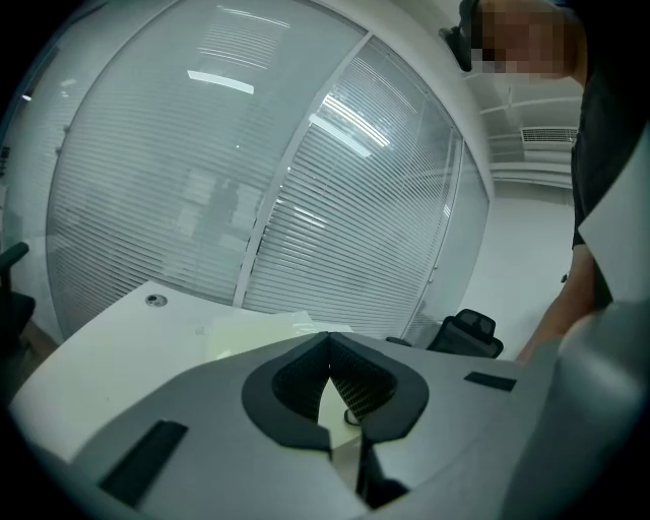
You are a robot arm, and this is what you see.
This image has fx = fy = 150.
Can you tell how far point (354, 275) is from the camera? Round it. 0.66 m
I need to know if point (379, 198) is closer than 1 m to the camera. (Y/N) Y
